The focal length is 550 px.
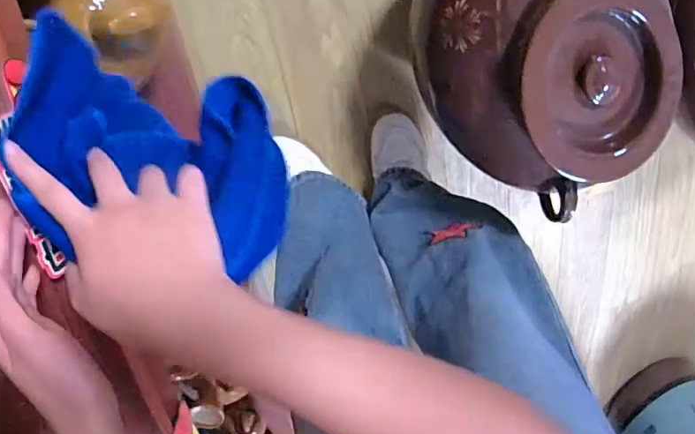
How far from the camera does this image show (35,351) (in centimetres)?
24.2

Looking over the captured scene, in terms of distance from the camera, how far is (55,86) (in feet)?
1.053

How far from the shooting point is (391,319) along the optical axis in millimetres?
680

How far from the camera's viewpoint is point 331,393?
0.250m

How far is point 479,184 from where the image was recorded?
0.961 metres

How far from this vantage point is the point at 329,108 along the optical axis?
84.4 centimetres

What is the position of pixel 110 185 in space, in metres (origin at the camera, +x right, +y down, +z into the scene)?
(-0.138, -0.019, 0.296)

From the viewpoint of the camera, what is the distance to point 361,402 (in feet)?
0.827

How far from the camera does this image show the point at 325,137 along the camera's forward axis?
2.852 ft

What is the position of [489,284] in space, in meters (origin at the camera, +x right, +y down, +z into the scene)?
(0.166, 0.075, 0.607)

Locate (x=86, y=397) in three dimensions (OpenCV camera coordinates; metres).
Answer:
(-0.133, 0.099, 0.254)

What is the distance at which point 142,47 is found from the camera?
61.9cm
